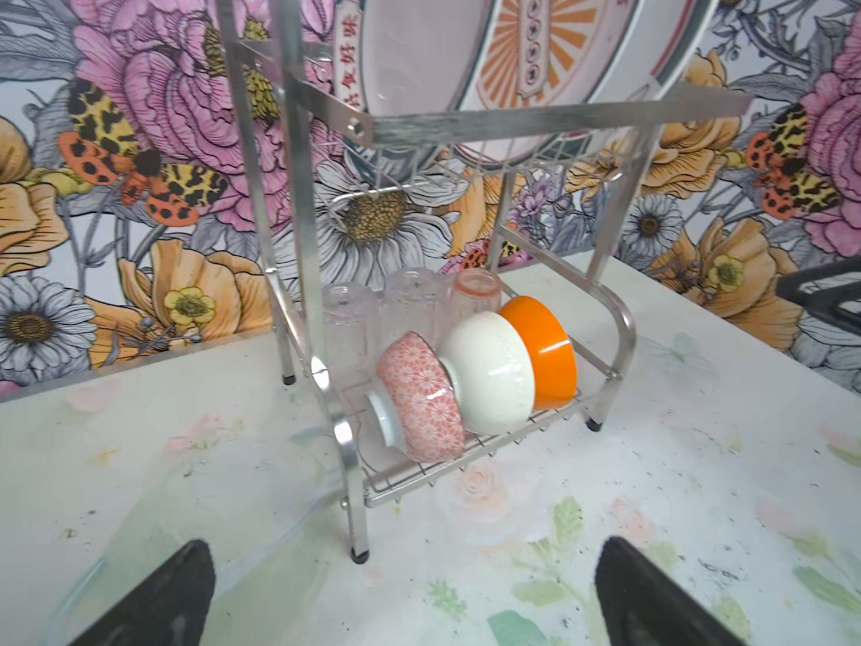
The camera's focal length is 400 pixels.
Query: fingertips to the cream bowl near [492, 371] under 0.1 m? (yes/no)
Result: No.
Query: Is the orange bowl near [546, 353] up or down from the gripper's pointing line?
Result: Down.
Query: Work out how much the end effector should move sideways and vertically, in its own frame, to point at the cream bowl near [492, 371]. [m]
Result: 0.077 m right; 0.088 m down.
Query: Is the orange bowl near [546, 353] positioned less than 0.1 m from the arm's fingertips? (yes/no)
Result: No.
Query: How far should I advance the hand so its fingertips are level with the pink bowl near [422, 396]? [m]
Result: 0.199 m.
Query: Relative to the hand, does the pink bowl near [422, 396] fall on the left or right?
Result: Right.
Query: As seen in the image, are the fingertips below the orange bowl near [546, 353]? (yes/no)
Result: Yes.
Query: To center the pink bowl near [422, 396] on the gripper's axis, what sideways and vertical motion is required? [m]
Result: 0.015 m right; 0.090 m down.
